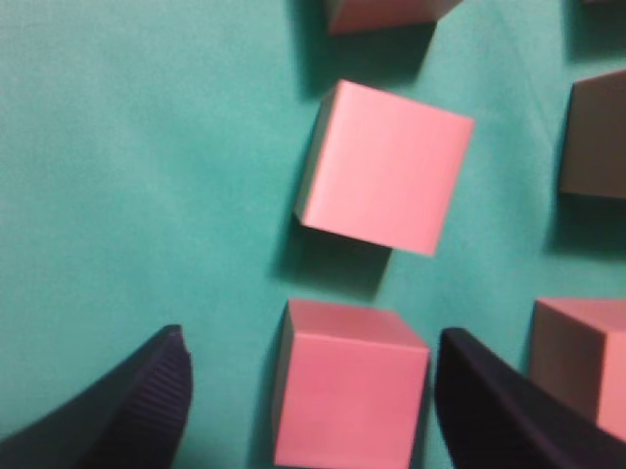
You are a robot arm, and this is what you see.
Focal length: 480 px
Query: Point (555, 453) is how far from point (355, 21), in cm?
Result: 9.6 cm
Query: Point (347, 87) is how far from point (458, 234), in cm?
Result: 5.8 cm
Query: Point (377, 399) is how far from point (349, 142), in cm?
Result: 5.6 cm
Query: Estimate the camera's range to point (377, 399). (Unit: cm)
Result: 10.6 cm
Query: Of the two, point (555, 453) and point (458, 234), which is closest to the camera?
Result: point (555, 453)
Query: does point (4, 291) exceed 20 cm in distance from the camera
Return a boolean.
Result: false
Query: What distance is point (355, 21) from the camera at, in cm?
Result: 11.5 cm
